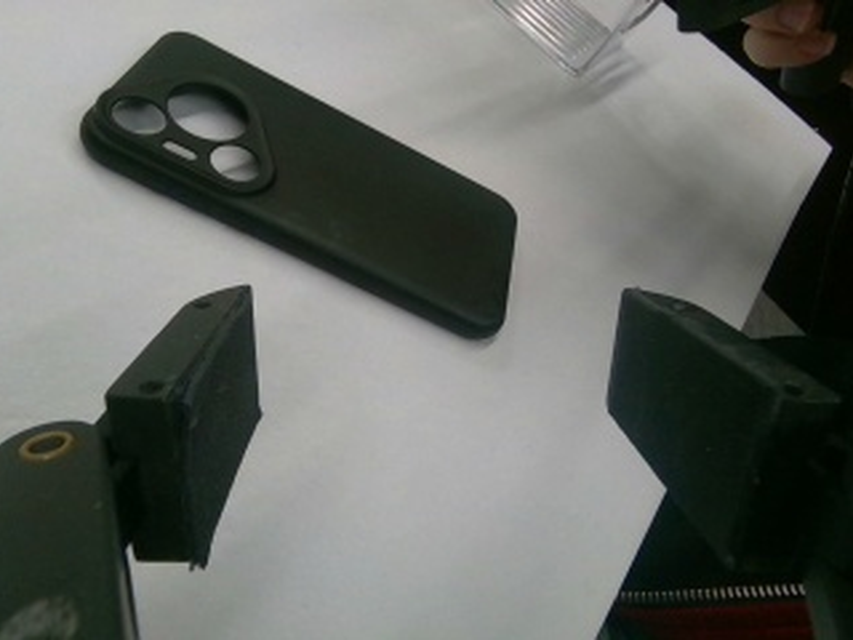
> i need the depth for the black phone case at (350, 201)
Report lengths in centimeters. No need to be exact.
22 centimeters
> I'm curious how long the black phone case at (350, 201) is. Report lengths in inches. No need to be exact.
6 inches
